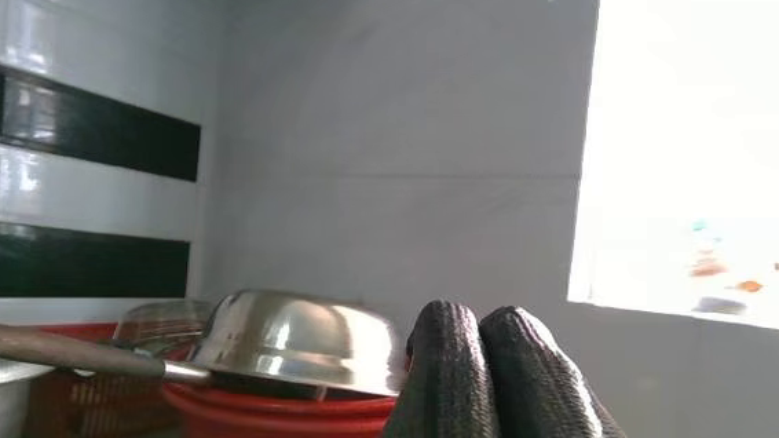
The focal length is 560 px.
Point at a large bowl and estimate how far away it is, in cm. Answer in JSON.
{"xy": [291, 338], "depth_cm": 47.5}
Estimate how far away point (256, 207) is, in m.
0.862
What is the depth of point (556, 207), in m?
0.629
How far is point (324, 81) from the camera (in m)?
0.816
